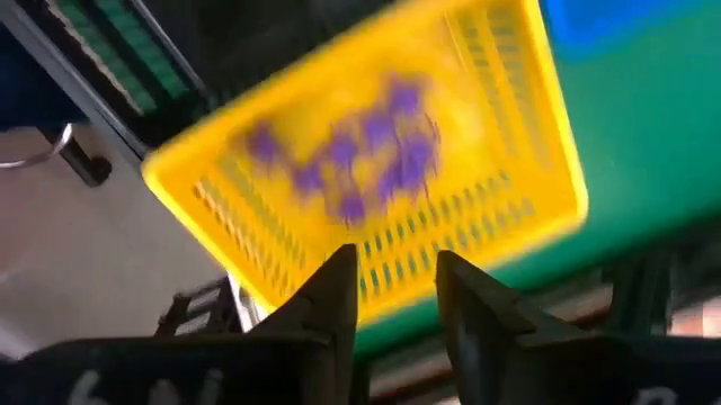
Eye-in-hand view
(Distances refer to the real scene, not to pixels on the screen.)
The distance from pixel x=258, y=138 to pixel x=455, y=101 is 0.094 meters.
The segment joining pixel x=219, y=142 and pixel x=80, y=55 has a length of 0.052 meters.
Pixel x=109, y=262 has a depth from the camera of 1.028 meters.
